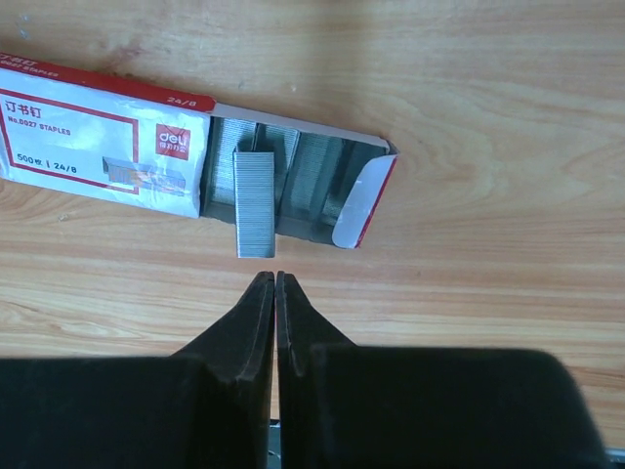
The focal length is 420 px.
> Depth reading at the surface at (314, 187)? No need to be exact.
133 millimetres
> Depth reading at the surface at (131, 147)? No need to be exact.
121 millimetres
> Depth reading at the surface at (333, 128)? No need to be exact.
126 millimetres
